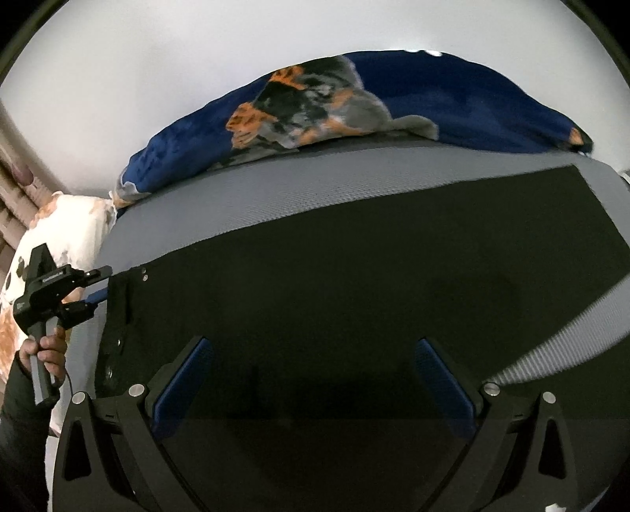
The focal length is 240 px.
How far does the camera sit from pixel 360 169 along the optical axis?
280 mm

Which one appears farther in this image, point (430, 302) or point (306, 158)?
point (306, 158)

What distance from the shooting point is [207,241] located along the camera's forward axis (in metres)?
0.286

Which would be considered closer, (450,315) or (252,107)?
(450,315)

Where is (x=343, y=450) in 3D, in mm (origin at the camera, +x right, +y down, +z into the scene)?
(22, 135, 141)

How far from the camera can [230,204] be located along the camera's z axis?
1.034 feet

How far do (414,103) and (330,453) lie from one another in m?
0.361

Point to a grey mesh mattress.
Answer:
[299,189]

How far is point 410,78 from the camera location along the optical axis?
0.213 m

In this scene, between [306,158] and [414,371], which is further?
[306,158]

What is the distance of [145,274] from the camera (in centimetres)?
28.6

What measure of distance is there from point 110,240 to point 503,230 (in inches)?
27.45

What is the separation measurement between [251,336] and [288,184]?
196 millimetres

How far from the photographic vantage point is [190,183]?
0.384 metres

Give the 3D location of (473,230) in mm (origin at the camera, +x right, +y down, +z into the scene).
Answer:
(156, -36, 199)

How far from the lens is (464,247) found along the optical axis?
0.194m

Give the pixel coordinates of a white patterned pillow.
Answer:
(75, 232)

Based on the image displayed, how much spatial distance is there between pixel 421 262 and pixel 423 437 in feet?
0.479

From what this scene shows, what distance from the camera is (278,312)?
208 mm

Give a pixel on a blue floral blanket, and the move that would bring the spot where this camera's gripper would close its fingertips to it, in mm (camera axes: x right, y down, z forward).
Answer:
(354,102), offset (49, -235, 114)
